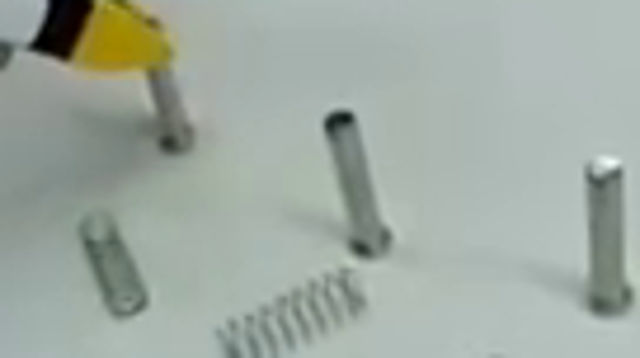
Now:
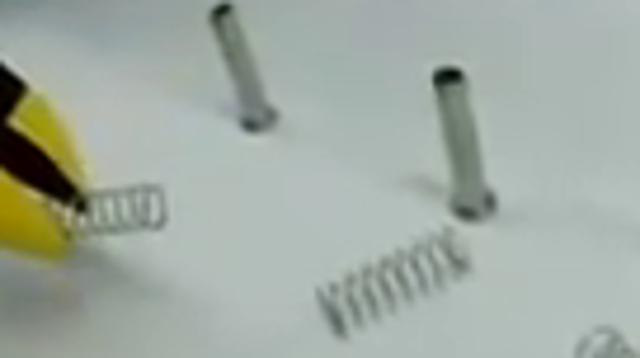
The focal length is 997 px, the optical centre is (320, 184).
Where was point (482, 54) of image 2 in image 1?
[372, 93]
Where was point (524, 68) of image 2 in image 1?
[413, 106]
